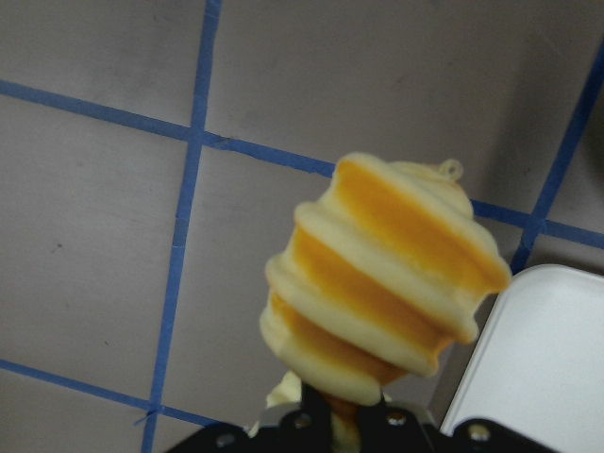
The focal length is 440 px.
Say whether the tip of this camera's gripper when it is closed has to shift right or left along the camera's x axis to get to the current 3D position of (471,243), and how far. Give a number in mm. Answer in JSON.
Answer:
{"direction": "right", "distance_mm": 29}

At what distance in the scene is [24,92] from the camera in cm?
30.8

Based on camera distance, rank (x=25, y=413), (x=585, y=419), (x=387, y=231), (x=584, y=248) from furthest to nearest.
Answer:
(x=25, y=413) > (x=585, y=419) > (x=584, y=248) > (x=387, y=231)

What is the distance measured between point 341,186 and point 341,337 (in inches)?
1.49

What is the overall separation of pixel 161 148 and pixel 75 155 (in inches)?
2.59

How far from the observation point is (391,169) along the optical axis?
11.1 cm

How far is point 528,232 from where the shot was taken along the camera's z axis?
0.982 ft

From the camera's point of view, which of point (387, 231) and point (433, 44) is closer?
point (387, 231)

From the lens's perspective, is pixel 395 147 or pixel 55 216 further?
pixel 55 216

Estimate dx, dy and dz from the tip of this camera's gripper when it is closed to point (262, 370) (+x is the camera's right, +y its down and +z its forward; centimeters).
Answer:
(-4.5, 6.0, 19.7)

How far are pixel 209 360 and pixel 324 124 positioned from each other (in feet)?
0.691

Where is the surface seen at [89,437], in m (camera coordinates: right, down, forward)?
(-0.197, 0.194, 0.402)

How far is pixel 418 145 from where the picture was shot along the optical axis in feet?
0.950

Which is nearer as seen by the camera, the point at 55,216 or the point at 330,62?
the point at 330,62

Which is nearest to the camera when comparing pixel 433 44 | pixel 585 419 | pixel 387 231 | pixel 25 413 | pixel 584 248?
pixel 387 231

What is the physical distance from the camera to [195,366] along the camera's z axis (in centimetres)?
36.4

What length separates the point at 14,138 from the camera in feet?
1.046

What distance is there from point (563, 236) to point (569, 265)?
0.022 m

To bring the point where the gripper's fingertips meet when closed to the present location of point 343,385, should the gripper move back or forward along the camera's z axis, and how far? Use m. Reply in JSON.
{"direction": "back", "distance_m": 0.051}

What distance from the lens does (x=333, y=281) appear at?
108 millimetres

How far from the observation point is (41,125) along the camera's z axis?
314 mm

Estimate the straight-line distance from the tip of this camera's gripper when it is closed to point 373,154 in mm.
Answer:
175

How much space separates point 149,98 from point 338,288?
0.805ft

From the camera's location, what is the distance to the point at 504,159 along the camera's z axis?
28.6 centimetres

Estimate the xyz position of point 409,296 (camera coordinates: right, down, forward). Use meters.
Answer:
(0.025, 0.017, 0.106)

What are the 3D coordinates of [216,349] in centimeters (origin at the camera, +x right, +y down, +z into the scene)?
(-7.1, 10.0, 35.6)

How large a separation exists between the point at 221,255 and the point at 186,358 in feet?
0.325
